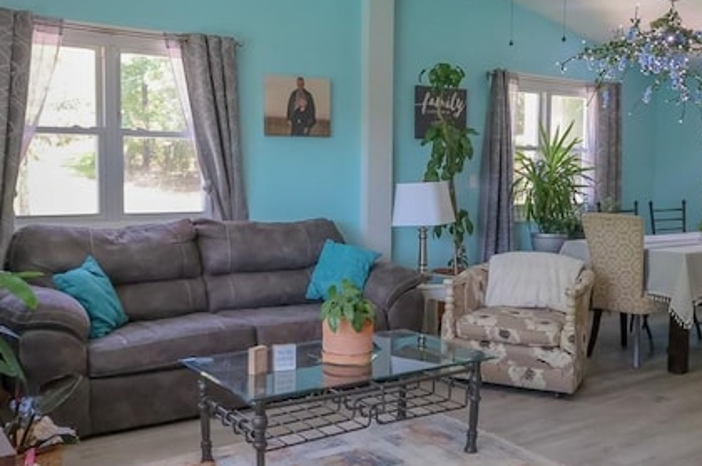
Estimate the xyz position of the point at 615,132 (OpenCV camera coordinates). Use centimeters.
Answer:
(260, -98, 707)

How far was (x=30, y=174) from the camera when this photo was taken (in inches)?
167

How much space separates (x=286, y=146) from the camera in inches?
197

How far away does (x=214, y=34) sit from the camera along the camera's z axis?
467 cm

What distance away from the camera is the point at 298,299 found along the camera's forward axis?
4.47 metres

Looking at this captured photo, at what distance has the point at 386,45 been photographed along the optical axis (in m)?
5.31

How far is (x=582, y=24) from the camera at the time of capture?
21.5 ft

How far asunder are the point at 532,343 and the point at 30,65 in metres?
3.19

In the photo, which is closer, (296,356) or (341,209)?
(296,356)

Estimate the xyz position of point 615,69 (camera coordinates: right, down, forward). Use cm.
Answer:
(257, -159, 698)

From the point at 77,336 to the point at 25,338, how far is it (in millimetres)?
217

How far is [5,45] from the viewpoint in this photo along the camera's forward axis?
12.8 feet

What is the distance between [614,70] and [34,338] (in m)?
5.90

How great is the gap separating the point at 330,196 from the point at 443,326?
1488 mm

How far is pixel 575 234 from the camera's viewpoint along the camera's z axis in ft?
20.6

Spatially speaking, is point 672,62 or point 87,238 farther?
point 672,62

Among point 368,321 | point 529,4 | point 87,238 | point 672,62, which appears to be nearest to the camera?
point 368,321

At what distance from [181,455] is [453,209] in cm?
264

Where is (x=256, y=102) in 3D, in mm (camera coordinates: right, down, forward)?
(-641, -885, 4873)

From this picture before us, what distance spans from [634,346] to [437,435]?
2077 millimetres

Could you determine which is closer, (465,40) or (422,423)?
(422,423)

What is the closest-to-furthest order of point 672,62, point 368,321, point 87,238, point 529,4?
1. point 368,321
2. point 87,238
3. point 672,62
4. point 529,4

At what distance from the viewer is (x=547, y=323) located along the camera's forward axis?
3939 mm
